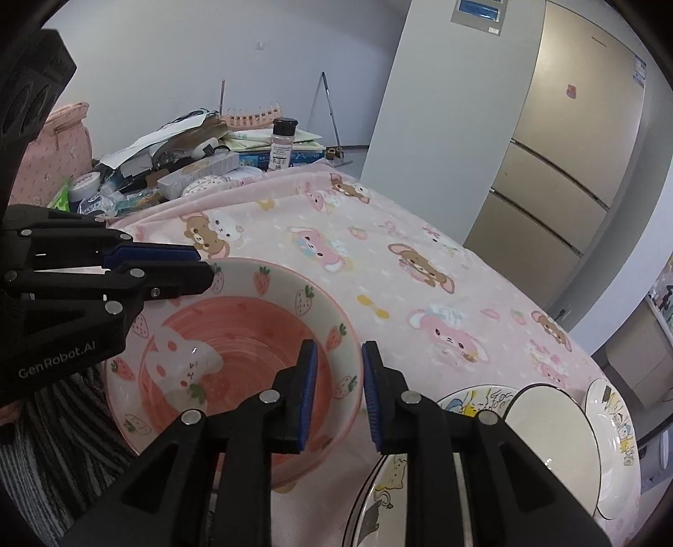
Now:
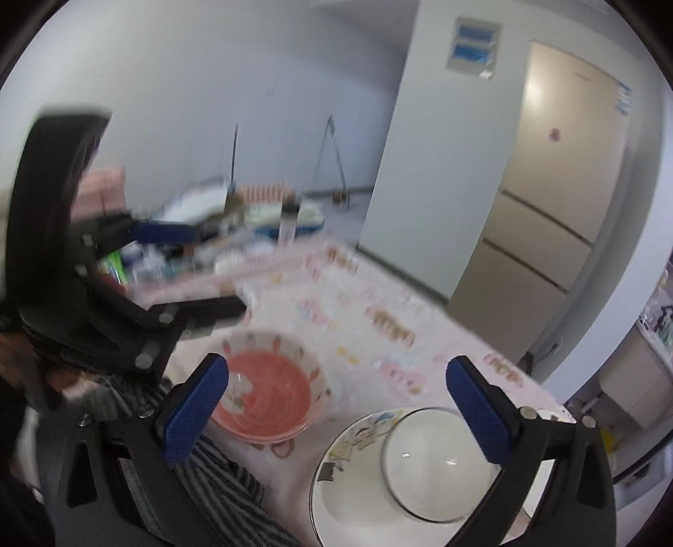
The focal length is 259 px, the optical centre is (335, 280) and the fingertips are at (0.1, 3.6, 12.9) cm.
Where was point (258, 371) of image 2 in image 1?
[232, 333]
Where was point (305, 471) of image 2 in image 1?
[324, 510]
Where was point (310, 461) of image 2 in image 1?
[332, 491]
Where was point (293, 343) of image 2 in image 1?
[293, 281]
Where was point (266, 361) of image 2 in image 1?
[245, 313]
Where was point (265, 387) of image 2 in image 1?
[244, 363]
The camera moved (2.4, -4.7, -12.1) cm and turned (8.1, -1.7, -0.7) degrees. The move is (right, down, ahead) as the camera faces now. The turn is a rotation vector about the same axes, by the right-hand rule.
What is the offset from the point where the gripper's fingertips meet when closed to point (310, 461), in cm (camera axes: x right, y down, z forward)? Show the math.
Match in image 1: (332, 491)
Lens distortion: large, but it has little effect on this depth
Without the rotation = (332, 491) rotated by (-8.1, 1.7, 0.7) degrees = (337, 560)
Disparity in y = 560 - 461 = 99 px
Pixels from centre = 560 - 280 = 280 px
Depth = (focal length * move down - pixels from centre * move ahead) / disparity = (259 * (-4.7) - 280 * (-12.1)) / 99 = (-1217.3 - (-3388)) / 99 = 2170.7 / 99 = 21.9 cm
Right of the camera: about -2.6 cm
Down from the camera: about 18.7 cm
From the fingertips = (right, down, depth) - fingertips = (-2.6, 18.7, 21.9) - (0.1, 3.6, 12.9) = (-2.7, 15.1, 9.0) cm
Is that point where the fingertips would close? no
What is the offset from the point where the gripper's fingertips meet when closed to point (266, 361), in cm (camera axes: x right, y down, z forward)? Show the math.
Match in image 1: (245, 313)
Lens distortion: too large to triangulate
Estimated depth: about 28.0 cm
Right of the camera: about -8.0 cm
Down from the camera: about 9.2 cm
From the fingertips = (right, down, depth) - fingertips = (-8.0, 9.2, 28.0) - (0.1, 3.6, 12.9) = (-8.1, 5.6, 15.1) cm
Is that point where the fingertips would close? no
